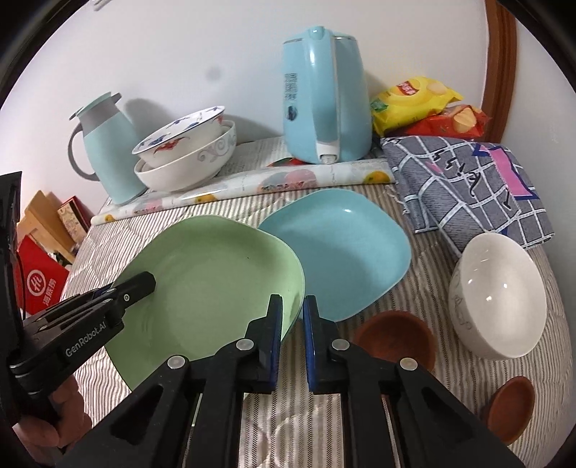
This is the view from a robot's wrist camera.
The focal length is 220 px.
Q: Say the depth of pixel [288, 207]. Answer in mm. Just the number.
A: 251
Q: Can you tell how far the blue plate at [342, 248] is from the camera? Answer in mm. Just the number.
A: 232
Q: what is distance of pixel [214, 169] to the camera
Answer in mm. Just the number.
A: 316
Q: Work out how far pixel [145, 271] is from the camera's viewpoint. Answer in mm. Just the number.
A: 160
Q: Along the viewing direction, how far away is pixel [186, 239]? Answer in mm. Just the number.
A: 180
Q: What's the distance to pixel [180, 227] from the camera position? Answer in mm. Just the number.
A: 176
